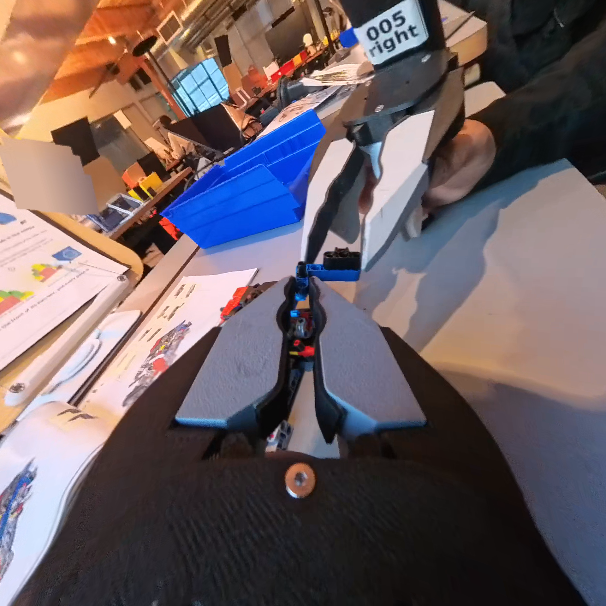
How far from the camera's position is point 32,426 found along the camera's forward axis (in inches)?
11.00

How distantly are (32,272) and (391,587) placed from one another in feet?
1.755

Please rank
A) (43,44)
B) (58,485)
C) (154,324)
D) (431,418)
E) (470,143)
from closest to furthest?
1. (431,418)
2. (470,143)
3. (58,485)
4. (154,324)
5. (43,44)

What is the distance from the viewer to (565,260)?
16.7 cm

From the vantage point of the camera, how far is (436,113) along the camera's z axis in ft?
0.472

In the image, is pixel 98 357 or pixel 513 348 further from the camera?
pixel 98 357

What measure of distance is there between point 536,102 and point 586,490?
0.265m

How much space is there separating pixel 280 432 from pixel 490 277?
18.5 centimetres

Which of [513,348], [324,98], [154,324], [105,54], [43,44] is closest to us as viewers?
[513,348]

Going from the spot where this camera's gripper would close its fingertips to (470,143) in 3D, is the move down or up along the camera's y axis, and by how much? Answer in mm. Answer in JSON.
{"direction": "up", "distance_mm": 98}

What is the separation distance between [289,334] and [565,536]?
170mm

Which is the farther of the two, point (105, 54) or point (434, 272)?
point (105, 54)

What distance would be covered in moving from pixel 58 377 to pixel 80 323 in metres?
0.179

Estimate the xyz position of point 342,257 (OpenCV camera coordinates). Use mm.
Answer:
(23, -27, 147)

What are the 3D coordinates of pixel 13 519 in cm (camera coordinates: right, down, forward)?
(-24.3, 18.1, 21.3)

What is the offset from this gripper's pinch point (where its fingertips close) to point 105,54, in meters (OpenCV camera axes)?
(-3.825, -4.815, 4.782)

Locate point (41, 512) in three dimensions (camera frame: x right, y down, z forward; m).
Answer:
(-0.206, 0.165, 0.200)

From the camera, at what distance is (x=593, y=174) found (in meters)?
0.243

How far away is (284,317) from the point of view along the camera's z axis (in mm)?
104

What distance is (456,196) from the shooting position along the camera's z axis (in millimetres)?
231

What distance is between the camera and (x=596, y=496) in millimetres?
100

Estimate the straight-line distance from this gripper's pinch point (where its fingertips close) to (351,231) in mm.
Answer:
79

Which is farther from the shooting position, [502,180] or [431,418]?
[502,180]

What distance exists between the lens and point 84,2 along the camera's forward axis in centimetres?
314.0

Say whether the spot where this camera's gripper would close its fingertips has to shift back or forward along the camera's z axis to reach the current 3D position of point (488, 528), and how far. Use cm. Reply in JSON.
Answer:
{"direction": "back", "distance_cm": 10.8}

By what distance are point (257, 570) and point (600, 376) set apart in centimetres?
17.2

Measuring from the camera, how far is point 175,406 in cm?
6.8
